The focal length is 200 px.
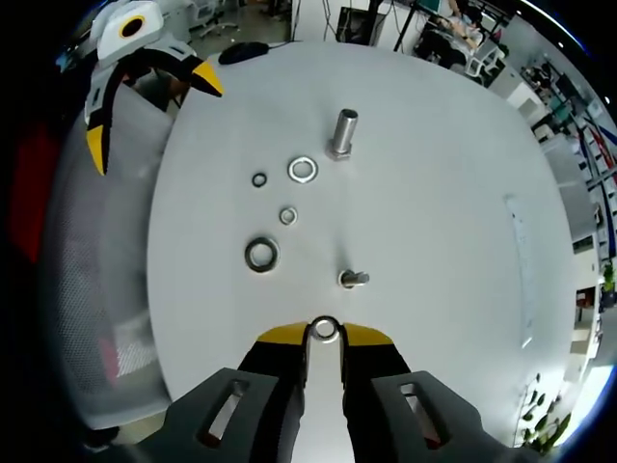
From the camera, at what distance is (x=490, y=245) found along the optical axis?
0.224 m

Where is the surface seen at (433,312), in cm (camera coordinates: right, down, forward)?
(13.5, 8.8, 19.6)

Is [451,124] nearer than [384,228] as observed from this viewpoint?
No

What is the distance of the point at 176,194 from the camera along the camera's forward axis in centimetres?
21.0

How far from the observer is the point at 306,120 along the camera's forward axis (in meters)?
0.247

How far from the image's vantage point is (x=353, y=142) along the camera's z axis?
24.3 centimetres

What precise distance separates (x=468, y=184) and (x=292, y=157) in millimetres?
263

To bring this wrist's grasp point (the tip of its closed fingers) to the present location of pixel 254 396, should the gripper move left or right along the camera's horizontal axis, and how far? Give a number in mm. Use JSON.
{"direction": "left", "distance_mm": 22}

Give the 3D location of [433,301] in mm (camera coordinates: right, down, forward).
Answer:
(135, 76, 199)

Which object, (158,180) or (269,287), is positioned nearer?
(269,287)

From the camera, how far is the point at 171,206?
0.675ft

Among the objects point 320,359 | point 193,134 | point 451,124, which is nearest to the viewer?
point 320,359

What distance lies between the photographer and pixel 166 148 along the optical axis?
0.227m

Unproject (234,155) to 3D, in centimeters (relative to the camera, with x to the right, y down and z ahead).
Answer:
(-10.0, -9.9, 22.7)

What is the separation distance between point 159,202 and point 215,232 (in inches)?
4.04

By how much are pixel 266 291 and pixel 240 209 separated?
0.091 meters

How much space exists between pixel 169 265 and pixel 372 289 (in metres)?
0.226

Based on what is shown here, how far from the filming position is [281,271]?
0.647ft

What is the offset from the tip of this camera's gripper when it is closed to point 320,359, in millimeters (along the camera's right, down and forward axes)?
(1, 62, 52)

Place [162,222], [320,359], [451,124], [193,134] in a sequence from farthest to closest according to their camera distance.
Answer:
[451,124] > [193,134] > [162,222] > [320,359]

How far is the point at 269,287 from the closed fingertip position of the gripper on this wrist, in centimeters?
8.4

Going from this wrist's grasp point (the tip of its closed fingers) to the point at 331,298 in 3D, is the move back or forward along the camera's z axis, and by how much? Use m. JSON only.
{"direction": "forward", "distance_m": 0.068}

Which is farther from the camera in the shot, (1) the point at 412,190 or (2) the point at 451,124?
(2) the point at 451,124

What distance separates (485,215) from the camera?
0.236 metres

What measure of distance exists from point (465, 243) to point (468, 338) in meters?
0.129

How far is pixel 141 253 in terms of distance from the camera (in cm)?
19.8

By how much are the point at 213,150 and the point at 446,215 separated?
31.6cm
